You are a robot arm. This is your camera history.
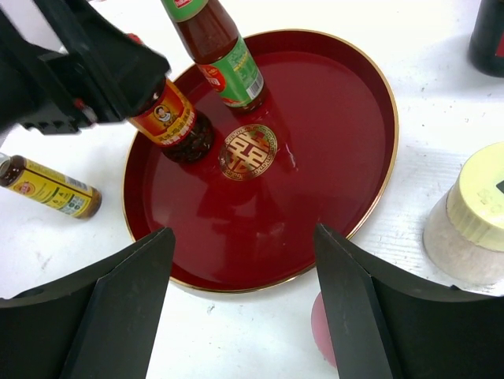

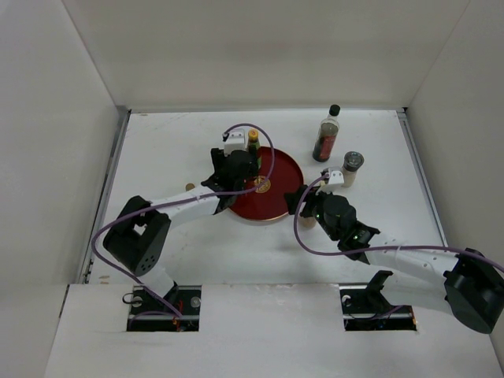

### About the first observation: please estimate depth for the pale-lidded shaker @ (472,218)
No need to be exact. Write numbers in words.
Fifteen centimetres

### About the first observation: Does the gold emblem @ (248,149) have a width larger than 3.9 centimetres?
Yep

